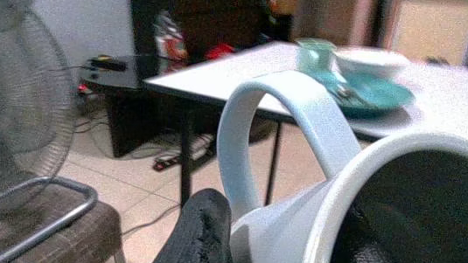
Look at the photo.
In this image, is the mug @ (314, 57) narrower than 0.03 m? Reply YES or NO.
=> NO
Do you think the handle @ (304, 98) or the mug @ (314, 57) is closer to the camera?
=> The handle
